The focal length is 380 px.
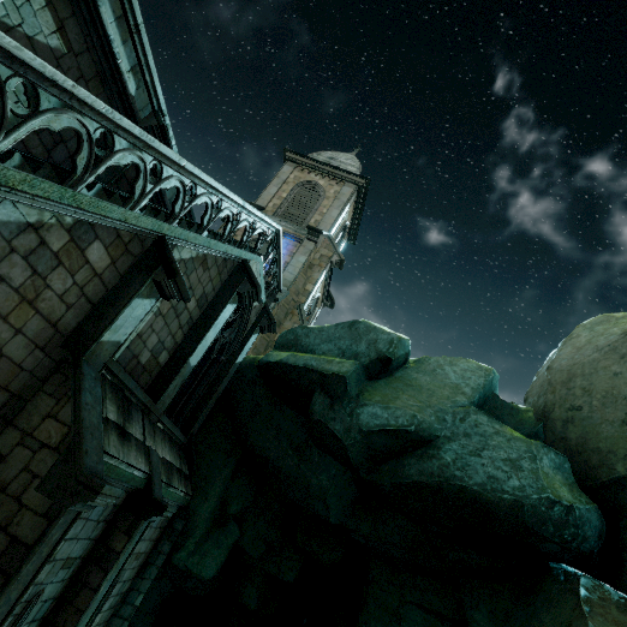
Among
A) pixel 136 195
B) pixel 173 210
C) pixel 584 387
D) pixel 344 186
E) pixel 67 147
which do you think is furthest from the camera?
pixel 344 186

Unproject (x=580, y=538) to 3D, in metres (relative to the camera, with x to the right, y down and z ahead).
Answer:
(4.97, 4.21, 7.10)

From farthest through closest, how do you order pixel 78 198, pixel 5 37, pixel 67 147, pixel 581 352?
pixel 581 352 > pixel 67 147 > pixel 78 198 > pixel 5 37

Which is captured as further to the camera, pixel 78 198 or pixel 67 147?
pixel 67 147

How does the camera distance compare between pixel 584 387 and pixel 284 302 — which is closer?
pixel 584 387

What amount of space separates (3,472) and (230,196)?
20.2 ft

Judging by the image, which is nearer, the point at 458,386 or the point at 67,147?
the point at 67,147

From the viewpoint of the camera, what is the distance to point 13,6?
5767 mm

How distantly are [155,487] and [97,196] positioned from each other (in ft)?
18.6

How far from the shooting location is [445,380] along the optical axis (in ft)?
32.7

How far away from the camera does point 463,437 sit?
338 inches

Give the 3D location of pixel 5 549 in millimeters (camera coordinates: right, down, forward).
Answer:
(-3659, 2801, 4303)

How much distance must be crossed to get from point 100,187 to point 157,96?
14.4 ft

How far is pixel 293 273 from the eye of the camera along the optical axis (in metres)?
19.5

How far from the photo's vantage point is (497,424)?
857 centimetres

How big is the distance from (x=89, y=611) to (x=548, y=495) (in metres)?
8.72

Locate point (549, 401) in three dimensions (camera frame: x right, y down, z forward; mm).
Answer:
(5432, 2058, 8942)

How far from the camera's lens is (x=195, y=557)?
10.9m

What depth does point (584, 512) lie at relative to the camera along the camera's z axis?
23.6ft

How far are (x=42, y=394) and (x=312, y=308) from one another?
59.0 ft

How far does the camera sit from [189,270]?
27.4ft

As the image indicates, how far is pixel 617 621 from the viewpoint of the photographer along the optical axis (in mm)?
6042

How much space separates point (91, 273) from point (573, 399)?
9673mm
